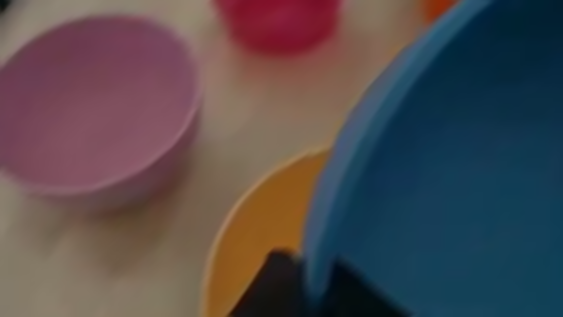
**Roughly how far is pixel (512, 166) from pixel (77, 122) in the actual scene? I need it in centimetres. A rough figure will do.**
The real-world distance between pixel (512, 166) and pixel (77, 122) is approximately 34 cm.

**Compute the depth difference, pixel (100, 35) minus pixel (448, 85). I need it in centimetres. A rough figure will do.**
Relative to the camera, pixel (100, 35) is deeper than pixel (448, 85) by 28 cm.

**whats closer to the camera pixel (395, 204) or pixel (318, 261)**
Looking at pixel (395, 204) and pixel (318, 261), what sits nearer the lens is pixel (318, 261).

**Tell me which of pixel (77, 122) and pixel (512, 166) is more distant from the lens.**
For pixel (77, 122) versus pixel (512, 166), the deeper object is pixel (77, 122).

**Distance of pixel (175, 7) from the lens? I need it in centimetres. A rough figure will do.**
Looking through the camera, pixel (175, 7) is about 49 cm away.

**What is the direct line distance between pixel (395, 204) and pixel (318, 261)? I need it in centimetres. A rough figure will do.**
The vector from pixel (395, 204) to pixel (318, 261) has a length of 4 cm.

